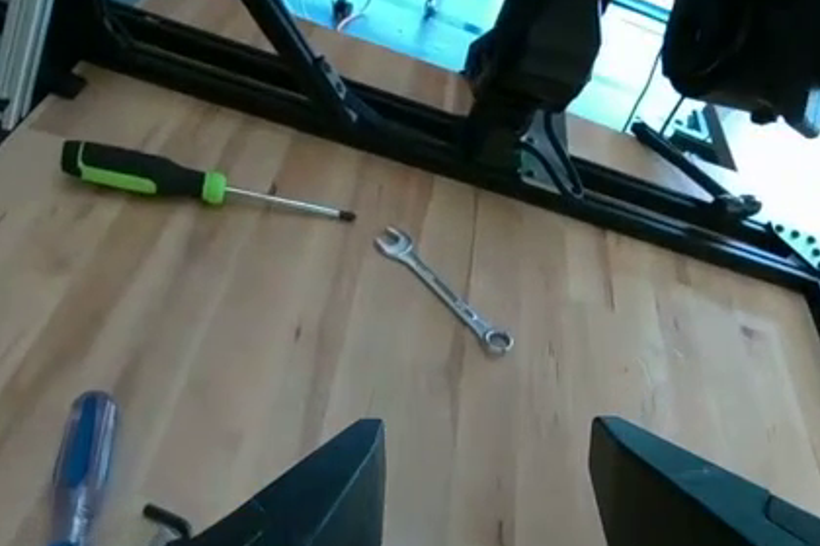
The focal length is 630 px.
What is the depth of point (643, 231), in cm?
61.5
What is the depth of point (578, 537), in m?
0.404
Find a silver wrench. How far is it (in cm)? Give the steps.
Position in the image: (393, 244)
Endpoints: (383, 233), (505, 352)
Apparent span = sqrt((505 - 383)^2 + (352 - 233)^2) = 170 px
Real span ≈ 13.9 cm
Depth = focal length * real span / apparent span = 630 * 13.9 / 170 = 51.5 cm
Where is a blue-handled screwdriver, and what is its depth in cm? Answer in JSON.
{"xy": [81, 468], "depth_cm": 31.9}
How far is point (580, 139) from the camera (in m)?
0.701
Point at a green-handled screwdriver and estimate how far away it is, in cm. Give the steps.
Position in the image: (123, 168)
Endpoints: (63, 155), (355, 218)
Apparent span = sqrt((355 - 63)^2 + (218 - 155)^2) = 299 px
Real span ≈ 21.0 cm
Depth = focal length * real span / apparent span = 630 * 21.0 / 299 = 44.2 cm
